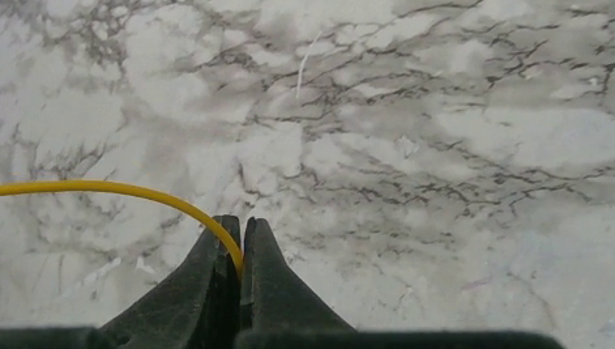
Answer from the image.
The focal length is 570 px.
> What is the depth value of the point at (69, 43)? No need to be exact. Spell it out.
Forty-seven centimetres.
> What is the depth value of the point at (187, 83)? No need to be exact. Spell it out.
Thirty-five centimetres.
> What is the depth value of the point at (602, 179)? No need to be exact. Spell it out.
Twenty centimetres.
